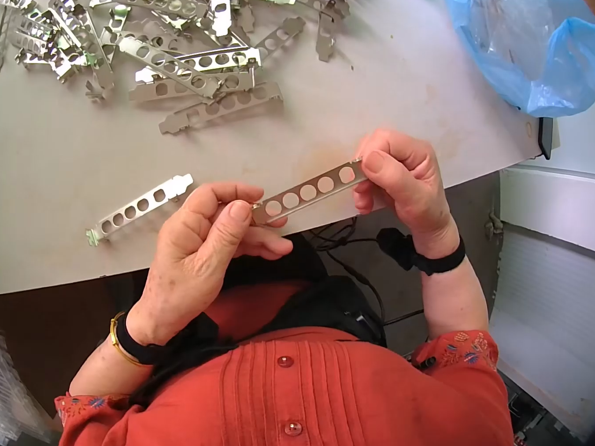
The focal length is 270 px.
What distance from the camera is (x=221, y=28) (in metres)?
0.190

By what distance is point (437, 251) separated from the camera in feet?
0.858

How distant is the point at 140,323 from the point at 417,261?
0.297 m

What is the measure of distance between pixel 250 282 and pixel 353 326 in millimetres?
160

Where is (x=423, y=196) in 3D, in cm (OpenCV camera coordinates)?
(10.5, -2.0, 20.6)

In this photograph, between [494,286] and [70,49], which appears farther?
[494,286]

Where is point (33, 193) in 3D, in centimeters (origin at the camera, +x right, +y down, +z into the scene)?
(-28.4, -2.8, 18.6)

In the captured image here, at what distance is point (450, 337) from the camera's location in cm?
28.5

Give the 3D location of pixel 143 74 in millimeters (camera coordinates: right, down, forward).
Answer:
(-138, -140, 194)

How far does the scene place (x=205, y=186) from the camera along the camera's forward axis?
0.208 metres

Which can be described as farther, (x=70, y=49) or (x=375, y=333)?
(x=375, y=333)

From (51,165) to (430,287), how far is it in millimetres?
458

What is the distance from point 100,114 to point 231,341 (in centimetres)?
28.6

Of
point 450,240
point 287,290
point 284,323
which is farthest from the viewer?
point 287,290

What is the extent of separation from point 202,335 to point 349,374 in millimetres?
158

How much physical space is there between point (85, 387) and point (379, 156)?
37.3cm

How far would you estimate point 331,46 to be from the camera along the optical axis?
243 millimetres

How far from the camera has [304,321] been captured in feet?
1.065

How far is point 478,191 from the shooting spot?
4.208 ft

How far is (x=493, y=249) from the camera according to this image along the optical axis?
1.360 metres

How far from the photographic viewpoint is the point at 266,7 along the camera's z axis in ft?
0.705

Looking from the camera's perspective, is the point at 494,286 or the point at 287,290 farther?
the point at 494,286

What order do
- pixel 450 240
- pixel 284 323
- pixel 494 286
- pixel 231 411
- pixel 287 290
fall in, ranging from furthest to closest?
pixel 494 286 > pixel 287 290 > pixel 284 323 > pixel 450 240 > pixel 231 411
